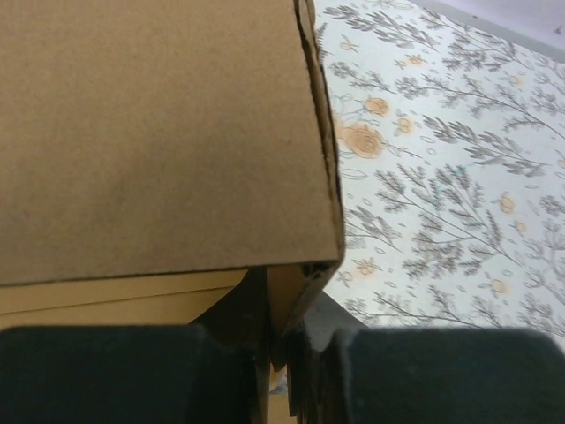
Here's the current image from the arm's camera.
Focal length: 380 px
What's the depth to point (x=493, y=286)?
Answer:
26.3 centimeters
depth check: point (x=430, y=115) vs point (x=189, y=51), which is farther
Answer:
point (x=430, y=115)
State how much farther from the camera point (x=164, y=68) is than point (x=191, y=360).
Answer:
3.3 centimeters
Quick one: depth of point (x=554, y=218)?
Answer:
29.4 centimeters
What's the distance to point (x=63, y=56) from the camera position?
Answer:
6.5 centimeters
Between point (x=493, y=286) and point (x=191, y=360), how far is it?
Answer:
28.1 centimeters
